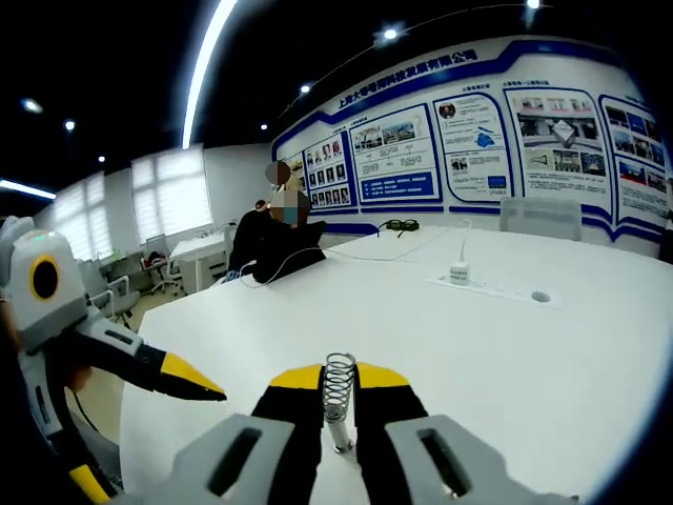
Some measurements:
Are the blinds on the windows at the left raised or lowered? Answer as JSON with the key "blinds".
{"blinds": "lowered"}

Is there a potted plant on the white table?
No, there isn't one.

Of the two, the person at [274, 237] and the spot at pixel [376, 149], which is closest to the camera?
the person at [274, 237]

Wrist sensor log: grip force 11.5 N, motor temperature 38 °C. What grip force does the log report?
11.5 N

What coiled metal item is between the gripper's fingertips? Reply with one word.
Spring

